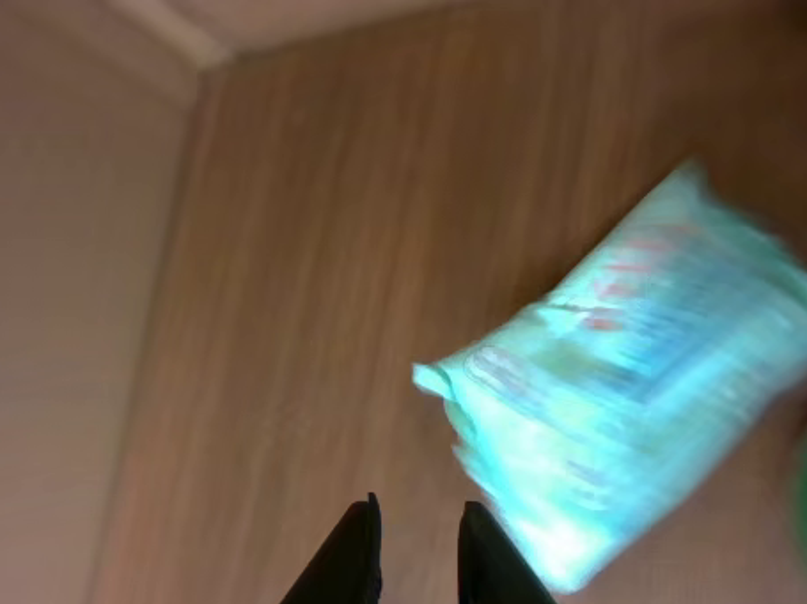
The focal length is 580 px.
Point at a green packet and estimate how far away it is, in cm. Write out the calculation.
Pixel: (607, 395)
Opposite edges: (485, 488), (782, 250)
Span in the image = √((782 − 485)² + (488 − 250)²) = 381 px
Physical span ≈ 13.2 cm
Depth = focal length × physical span ÷ span in the image = 580 × 13.2 ÷ 381 = 20.1 cm
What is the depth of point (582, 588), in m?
0.20
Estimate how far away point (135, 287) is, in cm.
34.7
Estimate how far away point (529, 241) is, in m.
0.24
